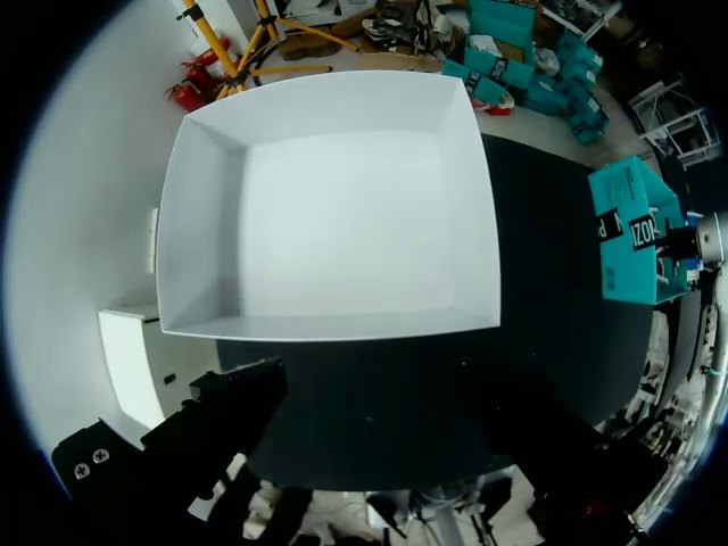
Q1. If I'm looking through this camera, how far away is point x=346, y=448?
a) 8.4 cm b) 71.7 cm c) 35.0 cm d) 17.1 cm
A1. c)

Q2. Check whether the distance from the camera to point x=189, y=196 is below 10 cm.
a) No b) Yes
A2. a)

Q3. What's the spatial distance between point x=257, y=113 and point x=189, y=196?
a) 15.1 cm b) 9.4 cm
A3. a)

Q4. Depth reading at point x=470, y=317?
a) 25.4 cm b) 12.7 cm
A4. a)

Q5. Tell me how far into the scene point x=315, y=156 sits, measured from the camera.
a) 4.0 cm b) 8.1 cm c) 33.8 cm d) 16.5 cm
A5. c)

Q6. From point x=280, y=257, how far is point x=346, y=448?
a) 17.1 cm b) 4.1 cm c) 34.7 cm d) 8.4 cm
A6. c)

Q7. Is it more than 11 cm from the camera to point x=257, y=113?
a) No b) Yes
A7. b)

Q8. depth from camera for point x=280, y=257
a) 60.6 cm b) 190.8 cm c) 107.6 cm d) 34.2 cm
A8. d)

